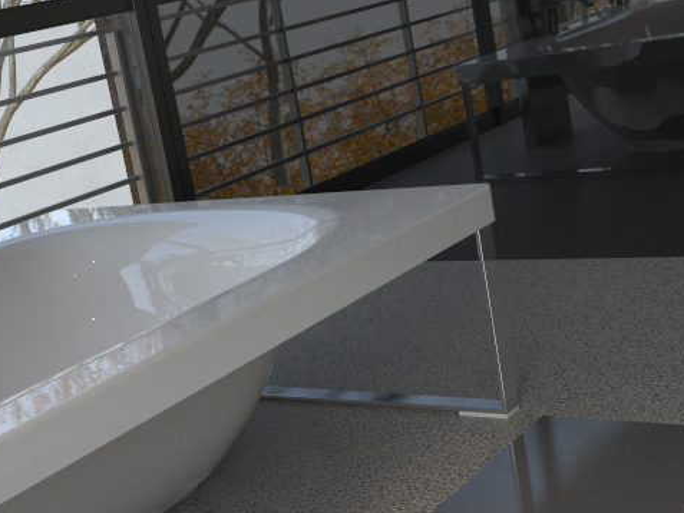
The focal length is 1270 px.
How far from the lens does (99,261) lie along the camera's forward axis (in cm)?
309

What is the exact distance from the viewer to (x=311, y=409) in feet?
10.0

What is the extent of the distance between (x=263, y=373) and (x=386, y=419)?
482mm

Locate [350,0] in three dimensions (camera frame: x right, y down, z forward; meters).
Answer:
(0.03, -0.83, 4.16)

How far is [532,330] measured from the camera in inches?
133

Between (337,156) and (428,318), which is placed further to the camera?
(337,156)

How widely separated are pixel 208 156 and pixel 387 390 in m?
1.82

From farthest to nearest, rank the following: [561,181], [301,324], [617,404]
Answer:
[561,181] > [617,404] > [301,324]

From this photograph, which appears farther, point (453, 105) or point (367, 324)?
point (453, 105)

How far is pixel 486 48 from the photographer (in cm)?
395

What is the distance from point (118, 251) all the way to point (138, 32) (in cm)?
173

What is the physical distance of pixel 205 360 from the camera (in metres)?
1.96

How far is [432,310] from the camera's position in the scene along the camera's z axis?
12.2ft

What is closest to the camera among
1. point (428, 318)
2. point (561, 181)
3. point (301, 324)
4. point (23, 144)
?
point (301, 324)

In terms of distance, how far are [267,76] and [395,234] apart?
2112mm

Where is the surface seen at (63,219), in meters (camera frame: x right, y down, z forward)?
(-0.73, -0.10, 3.27)

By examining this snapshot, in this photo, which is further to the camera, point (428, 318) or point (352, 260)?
point (428, 318)

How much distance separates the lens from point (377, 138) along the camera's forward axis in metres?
4.25

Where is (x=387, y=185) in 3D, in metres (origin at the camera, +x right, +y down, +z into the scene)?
(0.15, -0.24, 4.28)

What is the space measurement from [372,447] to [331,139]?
5.89 ft

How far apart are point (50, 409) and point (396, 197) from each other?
1.22m

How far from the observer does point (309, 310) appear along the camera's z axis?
2188 mm

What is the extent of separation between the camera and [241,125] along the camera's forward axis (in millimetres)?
4540
